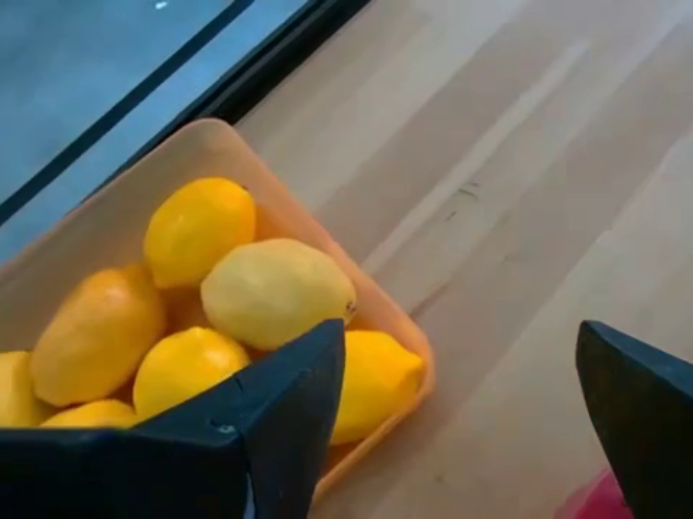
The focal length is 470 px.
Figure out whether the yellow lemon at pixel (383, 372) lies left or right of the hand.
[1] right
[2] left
[2] left

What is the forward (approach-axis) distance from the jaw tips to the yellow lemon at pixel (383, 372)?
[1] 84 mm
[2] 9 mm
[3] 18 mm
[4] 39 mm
[1] 84 mm

